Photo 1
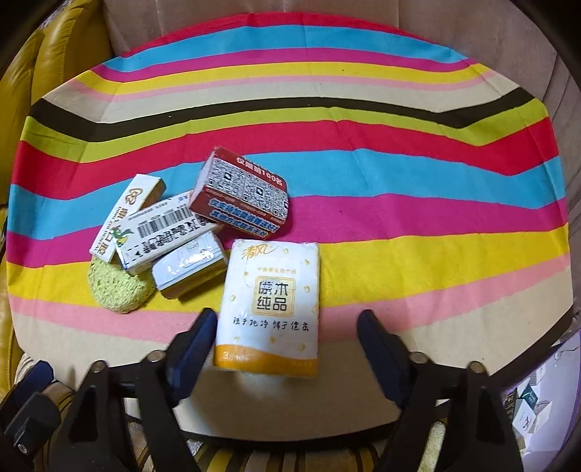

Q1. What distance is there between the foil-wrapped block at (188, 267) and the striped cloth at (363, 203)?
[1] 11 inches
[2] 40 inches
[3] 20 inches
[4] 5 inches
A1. 4

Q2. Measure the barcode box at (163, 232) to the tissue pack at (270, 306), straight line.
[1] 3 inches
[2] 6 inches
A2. 1

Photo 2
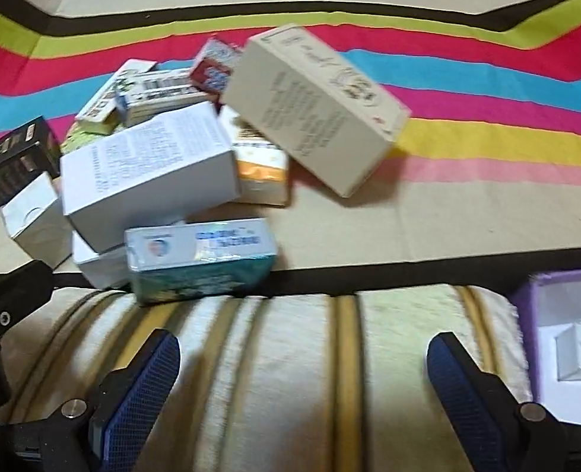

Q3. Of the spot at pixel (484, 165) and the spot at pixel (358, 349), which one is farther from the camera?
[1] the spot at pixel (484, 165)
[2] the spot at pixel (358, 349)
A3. 1

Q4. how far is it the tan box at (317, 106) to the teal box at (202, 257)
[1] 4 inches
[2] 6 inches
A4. 1

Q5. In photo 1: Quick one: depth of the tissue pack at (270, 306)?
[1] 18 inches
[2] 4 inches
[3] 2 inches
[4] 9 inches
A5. 2

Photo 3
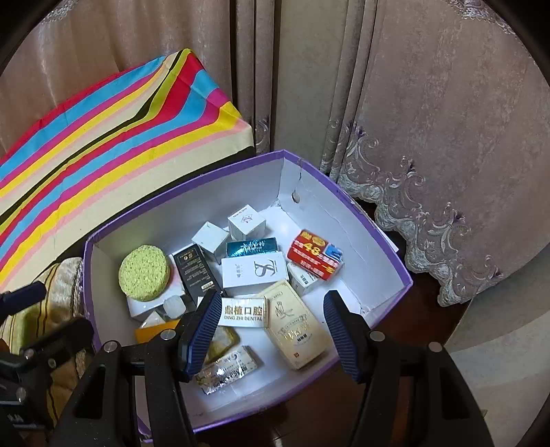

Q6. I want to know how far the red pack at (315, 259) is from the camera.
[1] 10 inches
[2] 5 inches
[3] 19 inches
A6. 1

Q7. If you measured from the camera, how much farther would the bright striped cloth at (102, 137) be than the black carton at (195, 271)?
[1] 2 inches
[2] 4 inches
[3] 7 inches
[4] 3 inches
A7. 2

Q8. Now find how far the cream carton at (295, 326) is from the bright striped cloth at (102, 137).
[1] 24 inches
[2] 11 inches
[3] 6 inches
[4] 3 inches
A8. 1

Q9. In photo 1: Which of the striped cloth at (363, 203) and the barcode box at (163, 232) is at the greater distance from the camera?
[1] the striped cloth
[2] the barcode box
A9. 1

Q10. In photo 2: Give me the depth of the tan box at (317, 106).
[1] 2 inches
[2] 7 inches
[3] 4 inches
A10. 2

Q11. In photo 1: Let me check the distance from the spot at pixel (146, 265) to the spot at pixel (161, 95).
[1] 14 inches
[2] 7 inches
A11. 1

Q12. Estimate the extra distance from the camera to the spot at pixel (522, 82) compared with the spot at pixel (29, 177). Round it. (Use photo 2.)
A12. 3 inches

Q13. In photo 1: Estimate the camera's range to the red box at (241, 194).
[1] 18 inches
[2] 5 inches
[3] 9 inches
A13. 2

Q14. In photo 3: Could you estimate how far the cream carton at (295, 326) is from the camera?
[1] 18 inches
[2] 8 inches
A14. 2

